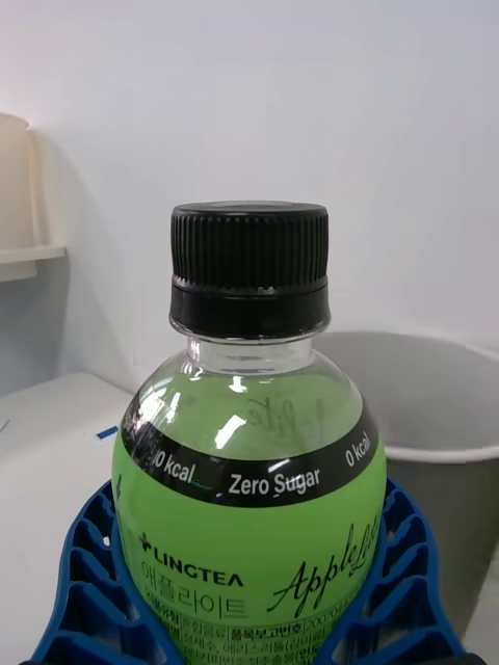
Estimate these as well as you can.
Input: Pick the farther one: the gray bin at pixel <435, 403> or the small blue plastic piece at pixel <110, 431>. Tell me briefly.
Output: Looks like the small blue plastic piece.
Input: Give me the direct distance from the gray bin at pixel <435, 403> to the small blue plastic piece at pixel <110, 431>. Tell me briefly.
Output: approx 49.0 cm
